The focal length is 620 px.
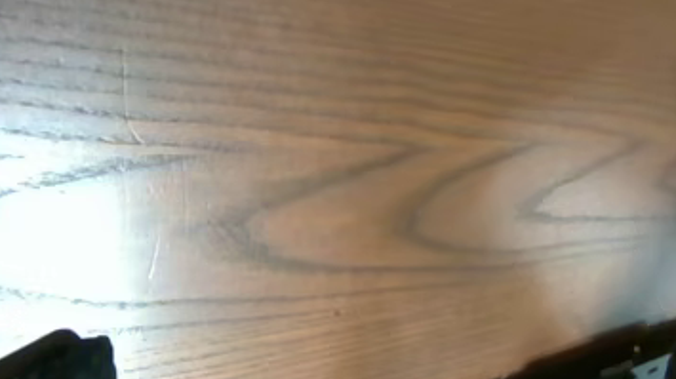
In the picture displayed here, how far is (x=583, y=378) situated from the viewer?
49.8 centimetres

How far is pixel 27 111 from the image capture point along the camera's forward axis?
0.21 metres

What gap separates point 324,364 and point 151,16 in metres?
0.22

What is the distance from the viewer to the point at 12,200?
227 mm

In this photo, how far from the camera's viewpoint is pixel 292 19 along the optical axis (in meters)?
0.24

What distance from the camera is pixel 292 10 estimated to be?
0.24 metres

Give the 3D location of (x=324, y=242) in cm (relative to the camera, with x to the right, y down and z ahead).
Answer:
(-0.6, 2.6, 30.9)

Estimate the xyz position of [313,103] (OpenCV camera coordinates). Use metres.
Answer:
(-0.010, -0.037, 0.264)

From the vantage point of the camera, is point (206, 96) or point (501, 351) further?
point (501, 351)

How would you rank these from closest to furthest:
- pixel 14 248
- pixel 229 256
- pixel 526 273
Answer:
pixel 14 248
pixel 229 256
pixel 526 273

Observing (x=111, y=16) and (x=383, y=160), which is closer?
(x=111, y=16)

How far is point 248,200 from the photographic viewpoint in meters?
0.27

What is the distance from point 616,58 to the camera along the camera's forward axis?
345 mm

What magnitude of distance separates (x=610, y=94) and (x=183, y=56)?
10.11 inches

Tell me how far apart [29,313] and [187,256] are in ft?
0.20

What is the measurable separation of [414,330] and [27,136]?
0.25m

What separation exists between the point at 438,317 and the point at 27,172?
251 millimetres

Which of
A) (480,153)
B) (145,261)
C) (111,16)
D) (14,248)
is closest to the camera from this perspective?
(111,16)

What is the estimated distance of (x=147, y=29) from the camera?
0.22 metres

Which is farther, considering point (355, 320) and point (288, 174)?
point (355, 320)

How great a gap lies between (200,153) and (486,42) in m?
0.14

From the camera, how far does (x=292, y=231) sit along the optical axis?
294 mm

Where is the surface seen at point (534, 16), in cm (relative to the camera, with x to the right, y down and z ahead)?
(9.8, -8.7, 29.8)
